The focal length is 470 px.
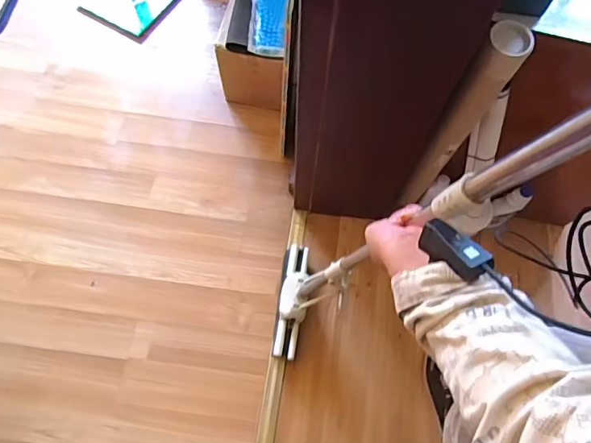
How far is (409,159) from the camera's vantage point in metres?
0.90

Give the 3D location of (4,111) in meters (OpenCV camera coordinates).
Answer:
(-0.795, -0.303, 1.317)

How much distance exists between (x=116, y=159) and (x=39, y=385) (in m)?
0.56

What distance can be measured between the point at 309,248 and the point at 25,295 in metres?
0.66

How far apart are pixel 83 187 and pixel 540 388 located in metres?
1.16

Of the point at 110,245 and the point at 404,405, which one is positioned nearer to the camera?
the point at 404,405

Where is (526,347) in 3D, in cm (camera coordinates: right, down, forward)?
(17.3, 9.4, 34.9)

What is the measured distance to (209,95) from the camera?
137.6cm

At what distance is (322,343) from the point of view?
3.361 feet

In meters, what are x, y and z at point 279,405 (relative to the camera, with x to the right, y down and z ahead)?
(-0.032, 0.381, 0.994)

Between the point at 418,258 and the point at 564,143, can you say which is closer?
the point at 564,143

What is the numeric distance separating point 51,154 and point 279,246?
0.65 m

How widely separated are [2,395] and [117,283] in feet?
1.03

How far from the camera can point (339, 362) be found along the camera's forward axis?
3.319 ft

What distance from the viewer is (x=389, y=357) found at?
1.01 meters

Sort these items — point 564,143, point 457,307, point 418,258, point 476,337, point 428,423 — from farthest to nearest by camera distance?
point 428,423, point 418,258, point 457,307, point 476,337, point 564,143

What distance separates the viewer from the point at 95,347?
1068 millimetres

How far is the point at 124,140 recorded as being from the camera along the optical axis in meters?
1.28

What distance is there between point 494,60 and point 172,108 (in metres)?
0.93

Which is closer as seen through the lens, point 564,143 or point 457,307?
point 564,143

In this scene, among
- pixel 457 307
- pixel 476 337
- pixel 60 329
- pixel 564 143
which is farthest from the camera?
pixel 60 329

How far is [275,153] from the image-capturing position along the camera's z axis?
124.3 centimetres

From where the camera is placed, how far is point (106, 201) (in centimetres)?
121.5
